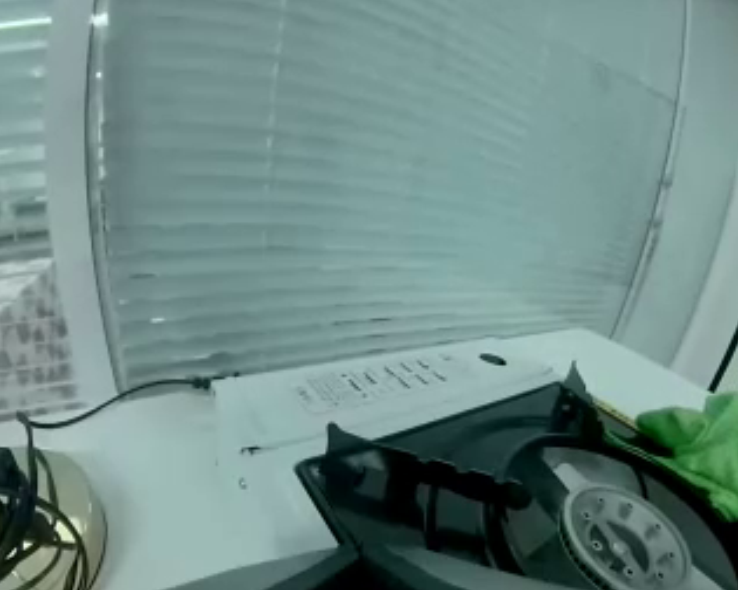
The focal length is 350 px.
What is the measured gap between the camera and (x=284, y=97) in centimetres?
32.4

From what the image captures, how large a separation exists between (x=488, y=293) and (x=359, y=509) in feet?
1.594

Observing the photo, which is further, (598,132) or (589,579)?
(598,132)

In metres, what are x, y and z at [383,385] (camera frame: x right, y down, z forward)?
(0.009, 0.055, 0.213)

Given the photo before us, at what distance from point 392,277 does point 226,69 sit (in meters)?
0.291

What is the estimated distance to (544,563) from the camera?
112 mm

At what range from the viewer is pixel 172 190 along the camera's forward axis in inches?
11.74

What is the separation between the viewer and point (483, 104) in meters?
0.440

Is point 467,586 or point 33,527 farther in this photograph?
point 33,527

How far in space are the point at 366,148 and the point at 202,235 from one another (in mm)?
193

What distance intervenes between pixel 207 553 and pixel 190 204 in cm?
29.0

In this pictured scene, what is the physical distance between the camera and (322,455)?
0.147m

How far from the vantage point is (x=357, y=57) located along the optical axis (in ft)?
1.133

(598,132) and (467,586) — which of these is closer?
(467,586)

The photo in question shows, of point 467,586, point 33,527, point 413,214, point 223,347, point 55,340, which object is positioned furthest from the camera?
point 413,214

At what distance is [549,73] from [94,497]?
2.340ft

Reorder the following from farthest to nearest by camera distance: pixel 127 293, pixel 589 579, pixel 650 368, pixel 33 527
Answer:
1. pixel 650 368
2. pixel 127 293
3. pixel 33 527
4. pixel 589 579

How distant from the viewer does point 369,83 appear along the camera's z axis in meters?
0.361

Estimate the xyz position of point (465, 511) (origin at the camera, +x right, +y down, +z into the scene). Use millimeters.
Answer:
(43, 90, 130)

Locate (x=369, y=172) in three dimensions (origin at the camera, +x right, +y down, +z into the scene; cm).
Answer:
(0.1, -13.6, 39.4)

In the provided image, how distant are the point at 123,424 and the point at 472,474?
0.288 metres

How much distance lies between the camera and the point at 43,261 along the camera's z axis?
22.8 centimetres

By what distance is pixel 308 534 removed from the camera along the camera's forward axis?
0.377 ft
